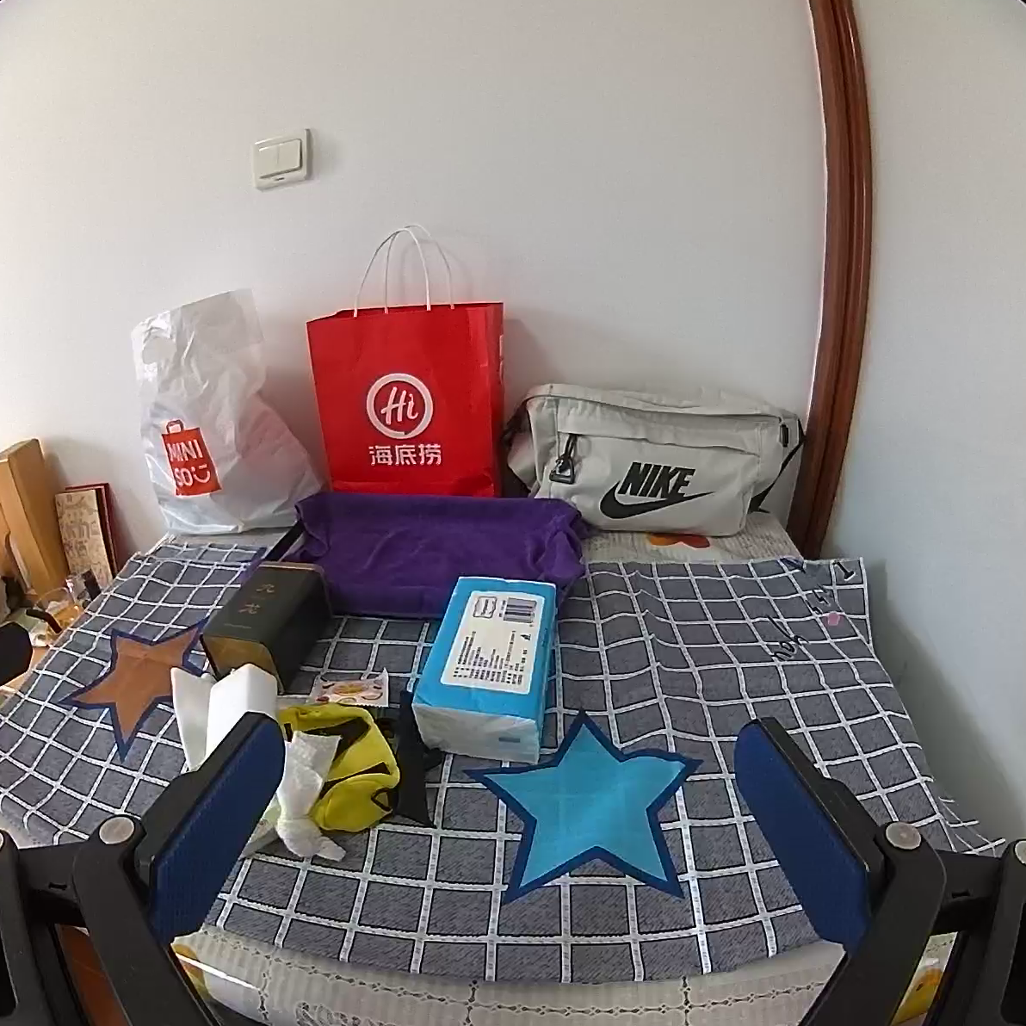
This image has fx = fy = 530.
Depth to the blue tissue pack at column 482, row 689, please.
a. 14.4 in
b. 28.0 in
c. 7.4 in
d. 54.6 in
a

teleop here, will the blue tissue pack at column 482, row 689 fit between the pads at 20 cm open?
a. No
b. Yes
b

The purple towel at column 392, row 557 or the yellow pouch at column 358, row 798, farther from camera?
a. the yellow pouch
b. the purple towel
b

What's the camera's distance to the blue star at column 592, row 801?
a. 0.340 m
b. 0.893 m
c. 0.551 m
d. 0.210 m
a

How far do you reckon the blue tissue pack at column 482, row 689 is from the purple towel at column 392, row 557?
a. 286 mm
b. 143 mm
a

